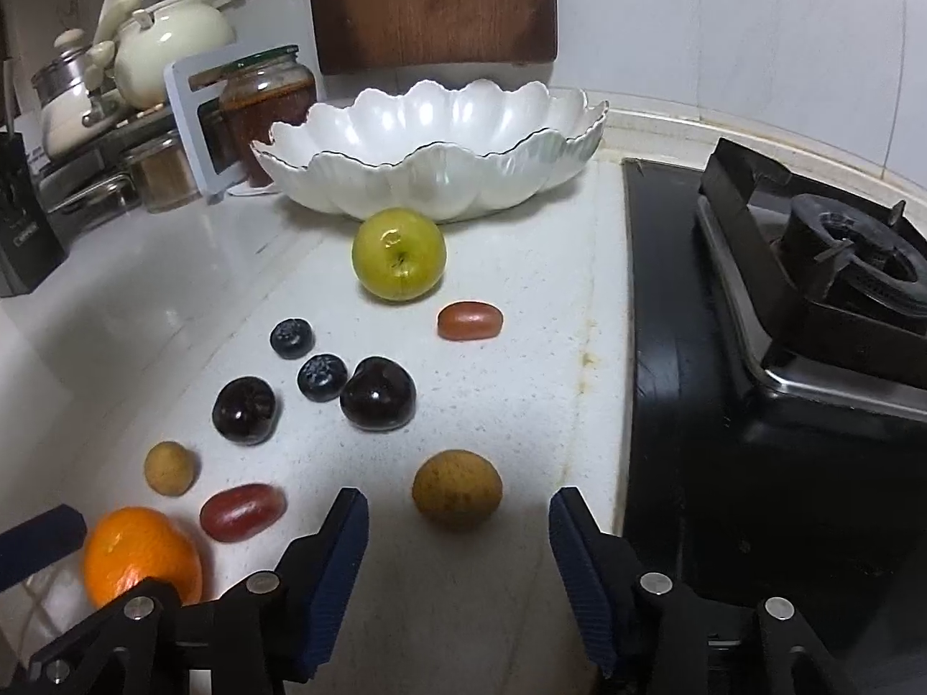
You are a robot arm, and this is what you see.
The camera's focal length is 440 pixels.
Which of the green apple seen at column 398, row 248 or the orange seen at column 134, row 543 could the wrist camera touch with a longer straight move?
the green apple
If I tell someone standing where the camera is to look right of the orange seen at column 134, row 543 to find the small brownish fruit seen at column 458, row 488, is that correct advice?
yes
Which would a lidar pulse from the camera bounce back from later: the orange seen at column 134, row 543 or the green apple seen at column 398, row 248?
the green apple
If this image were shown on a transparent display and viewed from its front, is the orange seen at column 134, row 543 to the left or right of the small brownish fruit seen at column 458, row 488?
left
